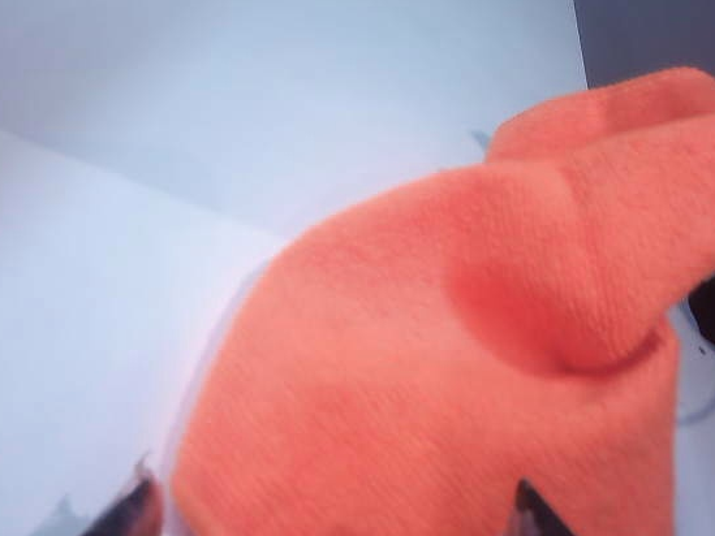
- Are you pointing at the orange cloth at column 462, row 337 closely enough that the miss is under 2cm?
- no
- The orange cloth: still ahead of the fingertips after they advance 4.3cm in the direction they face?
- yes
